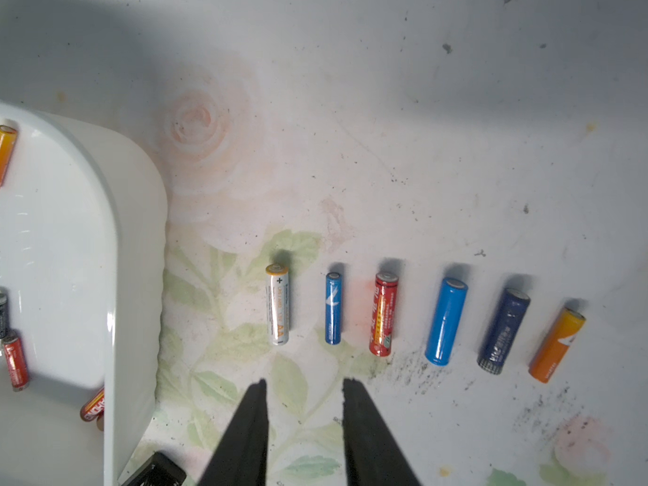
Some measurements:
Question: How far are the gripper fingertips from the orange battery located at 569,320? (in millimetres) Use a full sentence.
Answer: The orange battery located at 569,320 lies roughly 174 millimetres from the fingertips.

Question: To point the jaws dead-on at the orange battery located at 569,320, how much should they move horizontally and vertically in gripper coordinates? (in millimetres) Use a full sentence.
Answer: In the gripper's own frame, pointing the fingers straight at the orange battery located at 569,320 calls for a shift of 153 millimetres to the right and 42 millimetres down.

